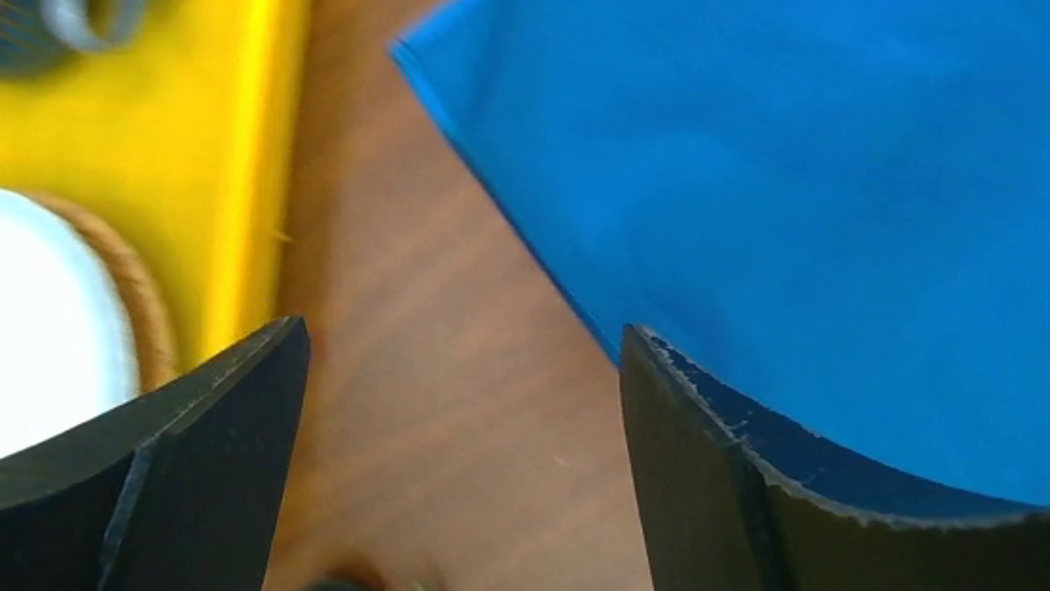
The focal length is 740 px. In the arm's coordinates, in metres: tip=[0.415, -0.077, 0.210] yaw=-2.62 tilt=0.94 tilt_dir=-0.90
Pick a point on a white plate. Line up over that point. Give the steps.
White plate: at (6, 332)
Where the gripper would land: (561, 304)
Offset right in the image ≈ -0.249 m
Offset up in the image ≈ -0.015 m
Image right, in the arm's axes = (cos(yaw), sin(yaw)) = (cos(-2.62), sin(-2.62)) = (-0.867, -0.498)
Image up, in the arm's axes = (-sin(yaw), cos(yaw)) = (0.498, -0.867)
Move = offset right * image right + offset up * image up = -0.249 * (-0.867, -0.498) + (-0.015) * (0.498, -0.867) = (0.208, 0.137) m
Goal = tip + move = (0.415, -0.077) + (0.208, 0.137) = (0.623, 0.060) m
Distance to move = sqrt(0.208^2 + 0.137^2) = 0.249 m
Lined up before the move (within 0.02 m)? 0.249 >= 0.02, so no
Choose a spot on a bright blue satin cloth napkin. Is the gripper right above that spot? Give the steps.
Bright blue satin cloth napkin: at (774, 97)
Where the gripper would land: (561, 304)
Offset right in the image ≈ 0.095 m
Offset up in the image ≈ 0.092 m
Image right, in the arm's axes = (cos(yaw), sin(yaw)) = (cos(-2.62), sin(-2.62)) = (-0.867, -0.498)
Image up, in the arm's axes = (-sin(yaw), cos(yaw)) = (0.498, -0.867)
Move = offset right * image right + offset up * image up = 0.095 * (-0.867, -0.498) + 0.092 * (0.498, -0.867) = (-0.037, -0.127) m
Goal = tip + move = (0.415, -0.077) + (-0.037, -0.127) = (0.378, -0.204) m
Distance to move = sqrt((-0.037)^2 + (-0.127)^2) = 0.132 m
Lined up (within 0.02 m)? 0.132 >= 0.02, so no
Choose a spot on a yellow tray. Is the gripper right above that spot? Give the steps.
Yellow tray: at (162, 133)
Where the gripper would land: (561, 304)
Offset right in the image ≈ -0.199 m
Offset up in the image ≈ 0.083 m
Image right, in the arm's axes = (cos(yaw), sin(yaw)) = (cos(-2.62), sin(-2.62)) = (-0.867, -0.498)
Image up, in the arm's axes = (-sin(yaw), cos(yaw)) = (0.498, -0.867)
Move = offset right * image right + offset up * image up = -0.199 * (-0.867, -0.498) + 0.083 * (0.498, -0.867) = (0.214, 0.027) m
Goal = tip + move = (0.415, -0.077) + (0.214, 0.027) = (0.629, -0.050) m
Distance to move = sqrt(0.214^2 + 0.027^2) = 0.216 m
Lined up (within 0.02 m)? 0.216 >= 0.02, so no
